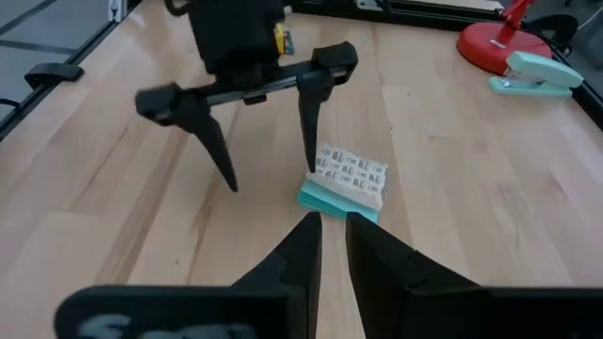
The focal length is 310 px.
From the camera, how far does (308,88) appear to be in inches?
9.93

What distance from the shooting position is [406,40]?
0.535 m

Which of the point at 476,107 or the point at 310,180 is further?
the point at 476,107

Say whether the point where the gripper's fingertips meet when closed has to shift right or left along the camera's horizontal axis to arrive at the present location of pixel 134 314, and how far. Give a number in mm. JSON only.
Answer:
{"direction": "left", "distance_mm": 31}

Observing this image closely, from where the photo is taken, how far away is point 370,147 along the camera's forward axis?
13.99 inches

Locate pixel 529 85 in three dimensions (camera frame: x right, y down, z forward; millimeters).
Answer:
(335, -128, 448)

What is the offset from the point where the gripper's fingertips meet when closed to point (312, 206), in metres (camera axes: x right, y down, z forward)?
(-0.002, 0.016, 0.186)

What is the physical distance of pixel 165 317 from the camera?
0.036 meters

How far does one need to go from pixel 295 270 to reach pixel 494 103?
0.478m

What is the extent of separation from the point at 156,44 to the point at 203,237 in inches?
13.43

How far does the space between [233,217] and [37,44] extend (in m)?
2.397

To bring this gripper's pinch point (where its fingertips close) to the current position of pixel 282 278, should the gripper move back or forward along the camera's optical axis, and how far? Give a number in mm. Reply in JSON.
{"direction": "back", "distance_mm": 48}

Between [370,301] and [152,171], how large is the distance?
28.6 cm

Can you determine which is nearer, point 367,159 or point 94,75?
point 367,159

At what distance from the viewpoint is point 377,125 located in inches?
15.00

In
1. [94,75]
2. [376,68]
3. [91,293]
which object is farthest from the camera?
[376,68]

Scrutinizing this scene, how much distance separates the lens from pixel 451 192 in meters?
0.323

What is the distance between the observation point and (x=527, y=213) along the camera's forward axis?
12.33 inches

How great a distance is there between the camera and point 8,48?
1.820 metres

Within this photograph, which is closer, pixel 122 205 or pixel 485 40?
pixel 122 205

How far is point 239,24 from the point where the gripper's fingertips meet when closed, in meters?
0.162

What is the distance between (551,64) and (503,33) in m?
0.118

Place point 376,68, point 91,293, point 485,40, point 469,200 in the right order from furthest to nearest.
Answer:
point 485,40 > point 376,68 > point 469,200 > point 91,293

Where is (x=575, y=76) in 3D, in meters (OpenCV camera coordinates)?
(0.391, -0.136, 0.435)

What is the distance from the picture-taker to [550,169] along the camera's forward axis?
359mm

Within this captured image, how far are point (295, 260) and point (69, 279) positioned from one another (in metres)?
0.252

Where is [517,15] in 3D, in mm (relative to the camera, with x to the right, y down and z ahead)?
(347, -253, 490)
